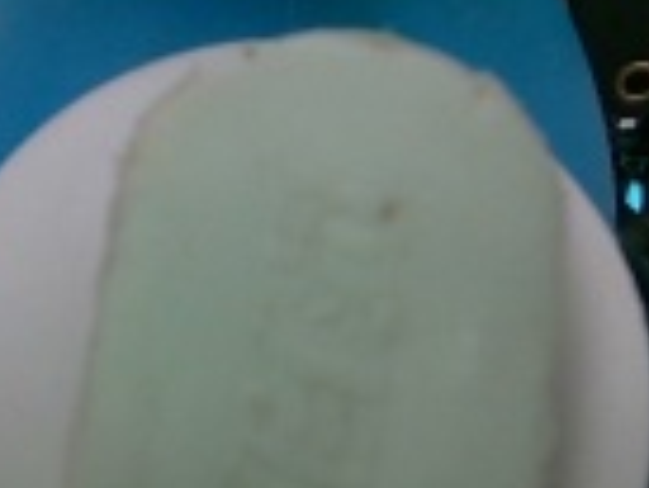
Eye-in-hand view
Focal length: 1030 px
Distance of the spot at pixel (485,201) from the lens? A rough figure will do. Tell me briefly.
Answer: Around 6 centimeters.
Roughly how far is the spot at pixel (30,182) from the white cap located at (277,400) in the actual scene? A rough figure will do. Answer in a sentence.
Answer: The distance is about 2 centimeters.
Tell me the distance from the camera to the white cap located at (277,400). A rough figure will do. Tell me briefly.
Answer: About 6 centimeters.
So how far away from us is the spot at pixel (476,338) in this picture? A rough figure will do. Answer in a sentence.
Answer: That's 6 centimeters.
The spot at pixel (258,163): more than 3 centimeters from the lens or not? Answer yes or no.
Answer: yes
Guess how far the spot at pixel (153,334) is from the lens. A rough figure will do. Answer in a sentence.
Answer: It's about 6 centimeters away.
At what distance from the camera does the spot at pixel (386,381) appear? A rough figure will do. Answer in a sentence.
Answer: I'd say 6 centimeters.
